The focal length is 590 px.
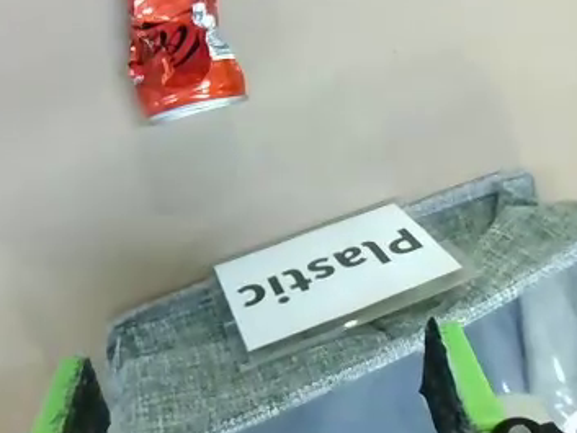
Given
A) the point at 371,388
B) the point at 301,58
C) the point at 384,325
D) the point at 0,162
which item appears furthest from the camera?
the point at 371,388

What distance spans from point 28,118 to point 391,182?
204mm

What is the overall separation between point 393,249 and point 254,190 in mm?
81

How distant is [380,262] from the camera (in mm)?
288

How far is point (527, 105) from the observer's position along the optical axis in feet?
1.17

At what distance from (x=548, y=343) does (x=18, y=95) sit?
358 mm

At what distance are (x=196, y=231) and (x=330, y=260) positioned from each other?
2.91 inches

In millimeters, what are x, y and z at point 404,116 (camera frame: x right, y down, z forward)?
(68, -57, 336)

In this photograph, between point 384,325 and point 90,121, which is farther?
point 90,121

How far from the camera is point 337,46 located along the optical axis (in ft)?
1.05

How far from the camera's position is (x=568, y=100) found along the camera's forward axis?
36.5cm

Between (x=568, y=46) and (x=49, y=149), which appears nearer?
(x=49, y=149)

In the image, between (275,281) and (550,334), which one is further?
(550,334)

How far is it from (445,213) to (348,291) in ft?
0.32

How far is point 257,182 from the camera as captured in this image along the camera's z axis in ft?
1.05

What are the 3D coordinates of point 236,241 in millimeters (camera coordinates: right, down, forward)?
(-28, 13, 322)

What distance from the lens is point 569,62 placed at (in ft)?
1.19

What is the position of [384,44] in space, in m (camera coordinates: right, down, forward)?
(0.056, -0.097, 0.327)

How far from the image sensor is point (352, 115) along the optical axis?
12.91 inches

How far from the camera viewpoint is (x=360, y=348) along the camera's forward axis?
23.0cm

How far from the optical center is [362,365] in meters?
0.22

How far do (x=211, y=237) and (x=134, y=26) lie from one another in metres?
0.12

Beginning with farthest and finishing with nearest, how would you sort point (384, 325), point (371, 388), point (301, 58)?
point (371, 388)
point (301, 58)
point (384, 325)
